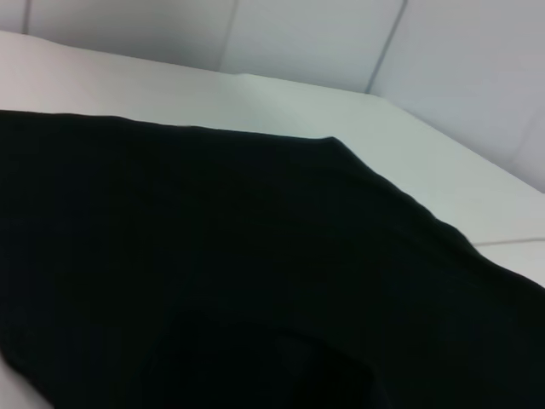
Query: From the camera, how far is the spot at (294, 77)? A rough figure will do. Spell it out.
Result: One hundred thirteen centimetres
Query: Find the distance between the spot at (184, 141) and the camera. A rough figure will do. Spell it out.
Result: Sixty-one centimetres
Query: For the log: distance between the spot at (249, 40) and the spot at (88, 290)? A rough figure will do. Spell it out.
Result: Eighty centimetres
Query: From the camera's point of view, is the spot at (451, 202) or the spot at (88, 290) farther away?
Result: The spot at (451, 202)
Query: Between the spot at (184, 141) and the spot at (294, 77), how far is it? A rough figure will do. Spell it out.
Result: Fifty-eight centimetres
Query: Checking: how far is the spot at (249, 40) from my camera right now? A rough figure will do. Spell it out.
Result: One hundred three centimetres
